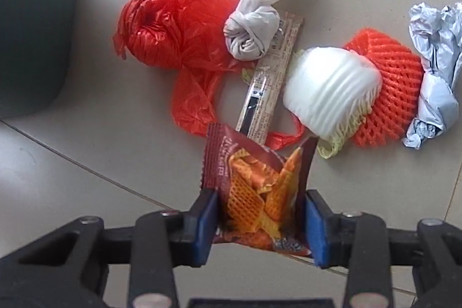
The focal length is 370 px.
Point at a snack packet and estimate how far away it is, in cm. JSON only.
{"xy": [260, 186], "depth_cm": 12.8}
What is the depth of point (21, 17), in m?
0.231
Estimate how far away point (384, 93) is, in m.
0.294
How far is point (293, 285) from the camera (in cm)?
29.1
